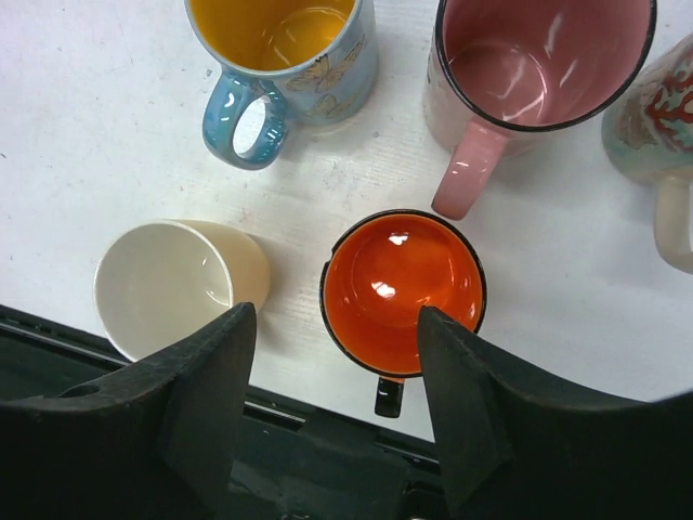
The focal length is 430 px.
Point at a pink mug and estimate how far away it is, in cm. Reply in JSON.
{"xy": [541, 65], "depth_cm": 26.9}
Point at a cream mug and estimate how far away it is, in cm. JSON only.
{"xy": [174, 286], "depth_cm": 29.0}
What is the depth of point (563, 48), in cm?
23.6
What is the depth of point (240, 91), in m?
0.205
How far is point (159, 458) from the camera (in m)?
0.072
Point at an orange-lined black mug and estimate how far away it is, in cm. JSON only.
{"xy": [403, 286], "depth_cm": 30.0}
